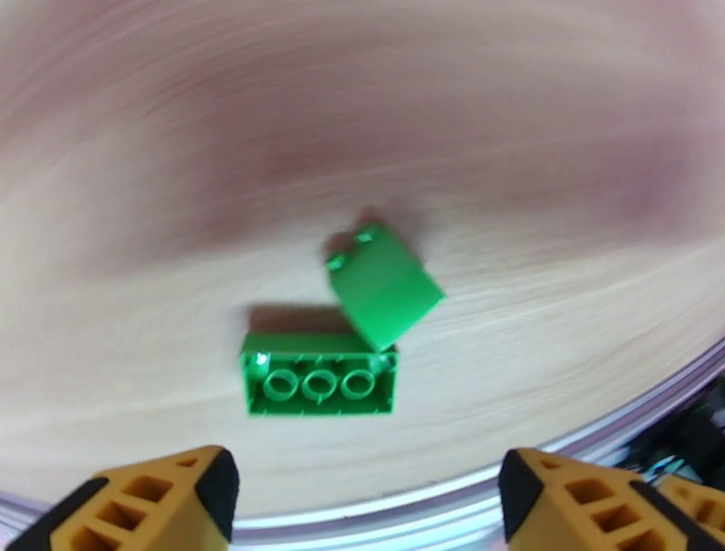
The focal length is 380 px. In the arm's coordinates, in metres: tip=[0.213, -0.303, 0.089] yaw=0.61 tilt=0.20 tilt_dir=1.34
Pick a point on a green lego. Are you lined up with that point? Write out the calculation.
Green lego: pixel (298, 373)
Going straight down, the gripper lands at: (346, 353)
Offset right in the image ≈ -0.020 m
Offset up in the image ≈ -0.008 m
Image right, in the arm's axes = (cos(yaw), sin(yaw)) = (cos(0.61), sin(0.61)) = (0.820, 0.573)
Image up, in the arm's axes = (-sin(yaw), cos(yaw)) = (-0.573, 0.820)
Move = offset right × image right + offset up × image up = -0.020 × (0.820, 0.573) + (-0.008) × (-0.573, 0.820) = (-0.012, -0.018) m
Target = tip + move = (0.213, -0.303) + (-0.012, -0.018) = (0.201, -0.321) m
Distance to move = √((-0.012)² + (-0.018)²) = 0.022 m
Lined up (within 0.02 m)? 0.022 ≥ 0.02, so no
